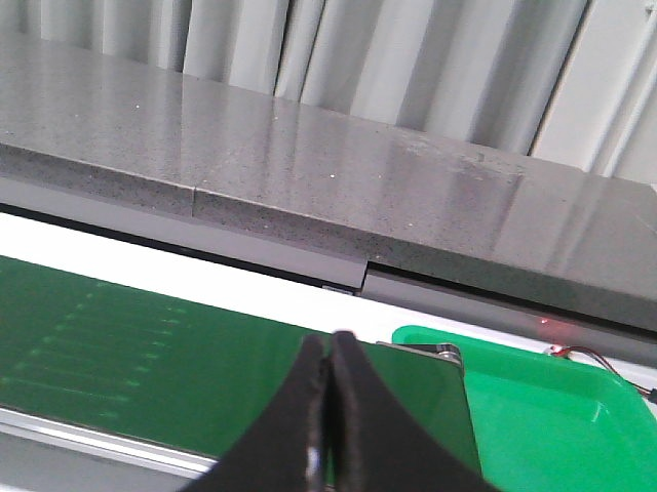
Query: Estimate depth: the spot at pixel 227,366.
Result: Maybe 38.2 cm.
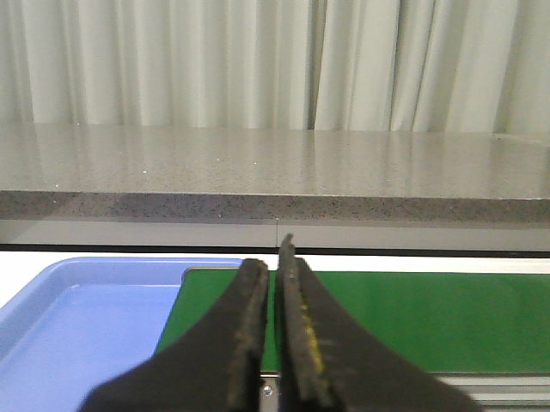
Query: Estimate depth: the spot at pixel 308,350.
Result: Maybe 7.2 cm.
